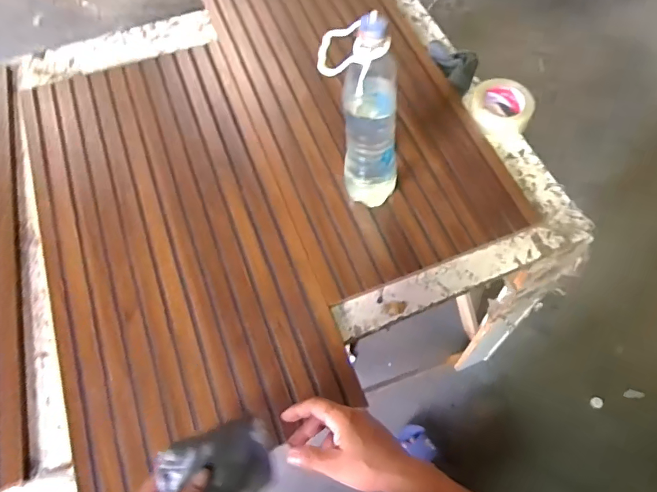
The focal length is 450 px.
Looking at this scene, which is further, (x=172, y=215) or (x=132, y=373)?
(x=172, y=215)

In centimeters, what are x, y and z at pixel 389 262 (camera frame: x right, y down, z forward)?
(9.6, 2.7, 68.7)

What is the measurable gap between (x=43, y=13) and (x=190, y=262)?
85.95 inches

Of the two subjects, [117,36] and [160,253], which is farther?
[117,36]

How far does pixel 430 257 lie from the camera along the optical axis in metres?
0.690

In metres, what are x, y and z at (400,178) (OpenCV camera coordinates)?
(0.121, -0.110, 0.745)

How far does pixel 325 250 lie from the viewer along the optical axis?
2.319ft

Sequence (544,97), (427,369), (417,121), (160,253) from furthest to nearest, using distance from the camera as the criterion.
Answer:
1. (544,97)
2. (427,369)
3. (417,121)
4. (160,253)

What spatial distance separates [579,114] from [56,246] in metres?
2.033

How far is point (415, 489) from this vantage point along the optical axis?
38.2 centimetres

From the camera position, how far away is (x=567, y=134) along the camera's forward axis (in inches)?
77.15

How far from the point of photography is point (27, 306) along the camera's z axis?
687mm

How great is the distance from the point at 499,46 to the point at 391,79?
5.881ft

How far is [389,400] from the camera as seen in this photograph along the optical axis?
1337mm

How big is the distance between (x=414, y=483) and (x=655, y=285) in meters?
1.672

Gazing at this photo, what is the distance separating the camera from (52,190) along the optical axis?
77.9 centimetres

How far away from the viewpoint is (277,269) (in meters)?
0.696

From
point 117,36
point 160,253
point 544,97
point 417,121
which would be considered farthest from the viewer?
point 544,97

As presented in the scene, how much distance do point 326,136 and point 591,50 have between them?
1699 mm

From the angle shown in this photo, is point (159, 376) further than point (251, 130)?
No

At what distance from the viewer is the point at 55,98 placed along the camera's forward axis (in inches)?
34.68

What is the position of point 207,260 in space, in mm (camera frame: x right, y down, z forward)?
(-182, 24, 705)

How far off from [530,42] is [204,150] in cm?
180.8
